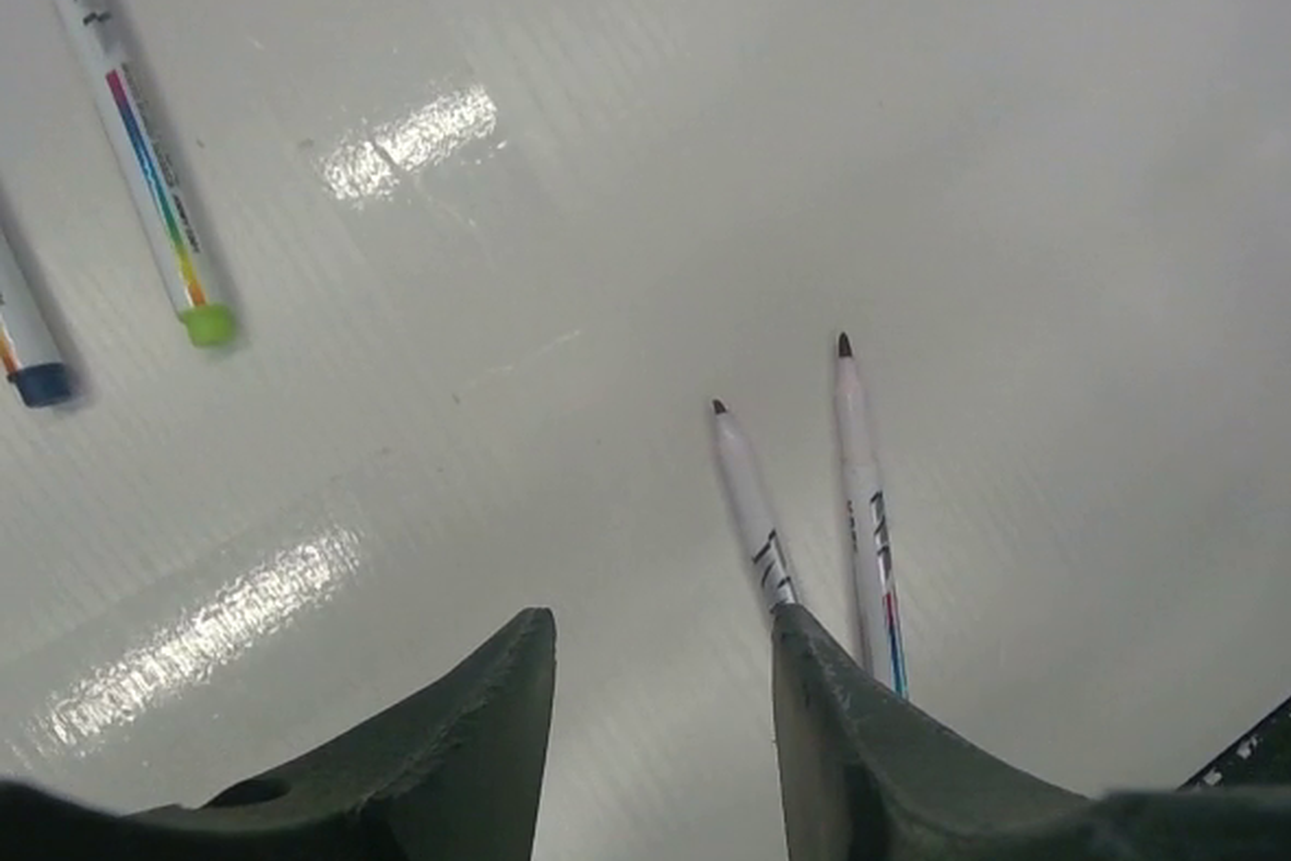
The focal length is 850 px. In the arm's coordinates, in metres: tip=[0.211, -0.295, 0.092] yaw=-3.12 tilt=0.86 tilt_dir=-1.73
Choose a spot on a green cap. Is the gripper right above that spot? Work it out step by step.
Green cap: at (210, 324)
Going straight down, the gripper lands at: (614, 577)
Gap right in the picture ≈ -0.095 m
Gap up in the picture ≈ 0.061 m
Picture right, in the arm's axes = (cos(yaw), sin(yaw)) = (cos(-3.12), sin(-3.12)) = (-1.000, -0.022)
Picture up, in the arm's axes = (-sin(yaw), cos(yaw)) = (0.022, -1.000)
Move = gap right · picture right + gap up · picture up = -0.095 · (-1.000, -0.022) + 0.061 · (0.022, -1.000) = (0.096, -0.059) m
Target = tip + move = (0.211, -0.295) + (0.096, -0.059) = (0.307, -0.354) m
Distance to move = √(0.096² + (-0.059)²) = 0.113 m
Lined up (within 0.02 m)? 0.113 ≥ 0.02, so no
